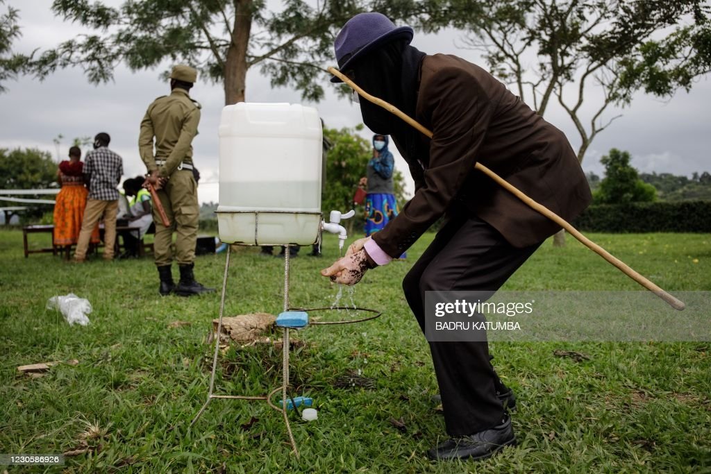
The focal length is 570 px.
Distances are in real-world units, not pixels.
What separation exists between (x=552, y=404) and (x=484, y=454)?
755 mm

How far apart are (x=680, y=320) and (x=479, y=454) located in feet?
10.1

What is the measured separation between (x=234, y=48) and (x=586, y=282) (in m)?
7.63

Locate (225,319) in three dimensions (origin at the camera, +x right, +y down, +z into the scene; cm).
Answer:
(-82, 52, 362)

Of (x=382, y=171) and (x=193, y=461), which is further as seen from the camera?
(x=382, y=171)

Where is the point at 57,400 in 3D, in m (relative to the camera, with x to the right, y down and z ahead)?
(-1.53, 0.84, 2.94)

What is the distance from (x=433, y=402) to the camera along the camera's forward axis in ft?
10.1

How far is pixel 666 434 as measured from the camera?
8.62 ft

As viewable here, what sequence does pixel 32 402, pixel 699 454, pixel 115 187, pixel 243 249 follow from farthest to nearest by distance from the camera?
pixel 243 249, pixel 115 187, pixel 32 402, pixel 699 454

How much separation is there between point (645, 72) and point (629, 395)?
1108cm

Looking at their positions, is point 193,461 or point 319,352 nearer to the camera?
point 193,461

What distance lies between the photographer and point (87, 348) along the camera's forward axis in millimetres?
3791

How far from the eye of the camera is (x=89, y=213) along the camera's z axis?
361 inches

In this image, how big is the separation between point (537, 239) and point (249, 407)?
1.70m

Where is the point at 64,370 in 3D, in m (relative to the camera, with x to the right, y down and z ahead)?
(-1.71, 0.78, 3.37)

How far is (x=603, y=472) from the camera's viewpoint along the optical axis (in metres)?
2.37

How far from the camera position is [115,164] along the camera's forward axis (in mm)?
9242

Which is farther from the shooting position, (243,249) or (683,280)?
(243,249)

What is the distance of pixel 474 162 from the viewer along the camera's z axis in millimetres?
2258

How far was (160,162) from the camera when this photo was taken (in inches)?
236

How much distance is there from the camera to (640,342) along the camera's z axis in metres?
4.26

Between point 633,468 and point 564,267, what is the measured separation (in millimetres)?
6804

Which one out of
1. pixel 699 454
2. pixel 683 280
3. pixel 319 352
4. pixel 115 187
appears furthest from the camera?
pixel 115 187
